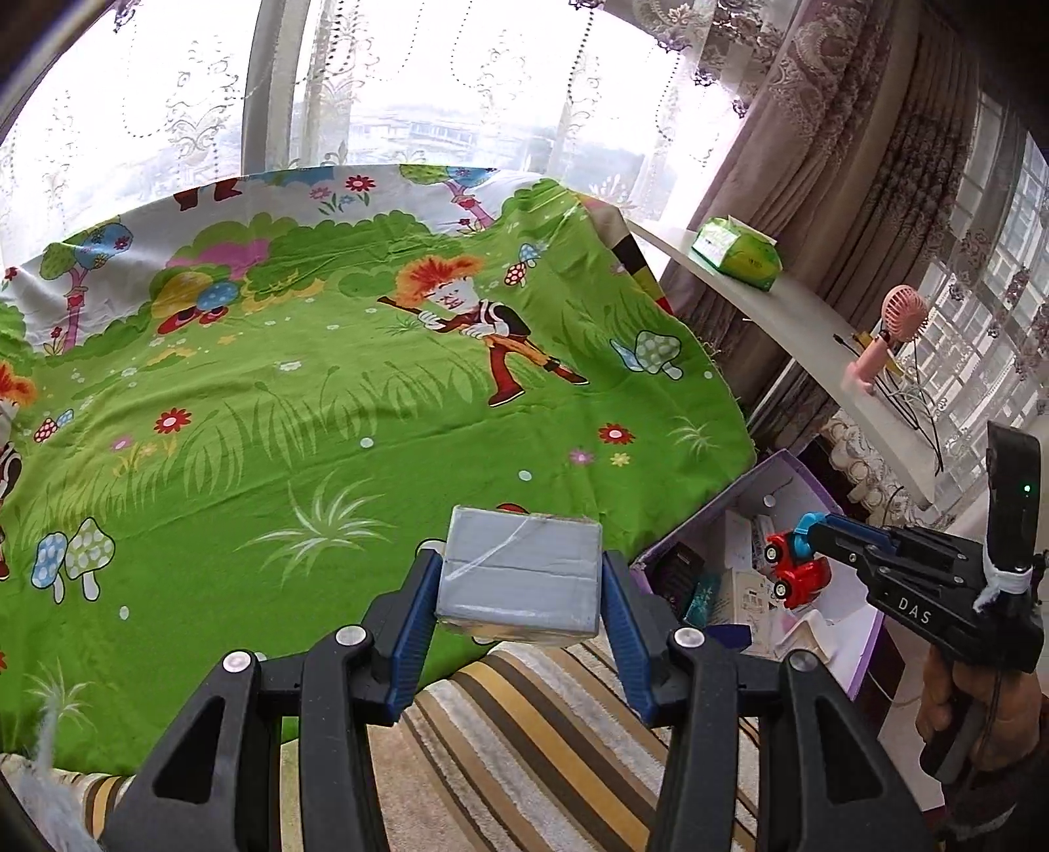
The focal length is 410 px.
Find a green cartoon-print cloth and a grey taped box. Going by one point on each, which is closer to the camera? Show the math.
Green cartoon-print cloth: pixel (256, 386), depth ≈ 29.9 cm
Grey taped box: pixel (522, 578), depth ≈ 10.5 cm
Compare the depths: 10.5 < 29.9
Closer: grey taped box
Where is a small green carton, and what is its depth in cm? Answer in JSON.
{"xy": [737, 250], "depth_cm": 50.4}
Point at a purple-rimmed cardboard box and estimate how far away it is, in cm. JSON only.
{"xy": [810, 498], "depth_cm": 39.8}
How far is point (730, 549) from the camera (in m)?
0.393
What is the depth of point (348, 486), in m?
0.262
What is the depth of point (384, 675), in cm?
7.0
